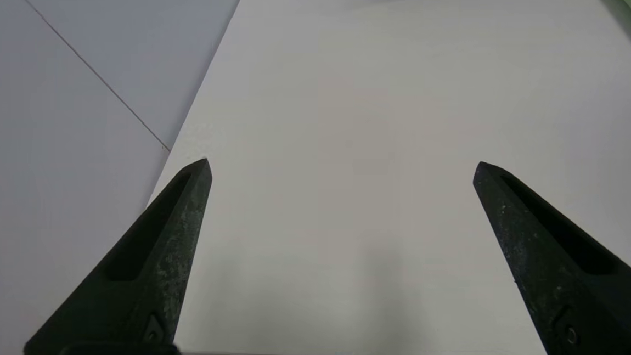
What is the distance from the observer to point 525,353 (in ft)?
0.57

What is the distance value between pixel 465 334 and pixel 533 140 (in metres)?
0.14

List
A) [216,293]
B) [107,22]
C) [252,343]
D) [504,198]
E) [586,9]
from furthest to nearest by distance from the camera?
1. [107,22]
2. [586,9]
3. [216,293]
4. [252,343]
5. [504,198]

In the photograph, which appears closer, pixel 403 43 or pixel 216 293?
pixel 216 293

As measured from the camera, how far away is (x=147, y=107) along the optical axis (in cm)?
37.6

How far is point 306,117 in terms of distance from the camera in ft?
1.11

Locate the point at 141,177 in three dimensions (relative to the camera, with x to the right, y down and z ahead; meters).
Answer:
(-0.177, 0.000, 0.358)

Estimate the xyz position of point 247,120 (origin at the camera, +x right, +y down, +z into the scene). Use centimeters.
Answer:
(-7.0, -5.8, 36.7)

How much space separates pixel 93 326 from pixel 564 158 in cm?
26.6

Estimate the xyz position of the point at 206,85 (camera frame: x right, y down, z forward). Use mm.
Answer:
(-136, -114, 441)

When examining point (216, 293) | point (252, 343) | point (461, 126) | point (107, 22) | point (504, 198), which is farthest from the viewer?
point (107, 22)

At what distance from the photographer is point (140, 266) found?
0.259 feet

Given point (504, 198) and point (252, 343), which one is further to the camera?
point (252, 343)

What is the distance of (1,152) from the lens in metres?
0.25

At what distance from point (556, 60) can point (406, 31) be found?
145 millimetres

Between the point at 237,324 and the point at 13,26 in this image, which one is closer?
the point at 237,324

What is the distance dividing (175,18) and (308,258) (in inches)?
13.81

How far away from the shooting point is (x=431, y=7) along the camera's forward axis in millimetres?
387

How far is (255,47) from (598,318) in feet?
1.50

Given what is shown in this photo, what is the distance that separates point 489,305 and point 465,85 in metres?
0.19

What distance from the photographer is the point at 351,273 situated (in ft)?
0.75

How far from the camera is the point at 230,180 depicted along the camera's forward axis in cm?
32.1

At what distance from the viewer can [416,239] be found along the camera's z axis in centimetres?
22.9
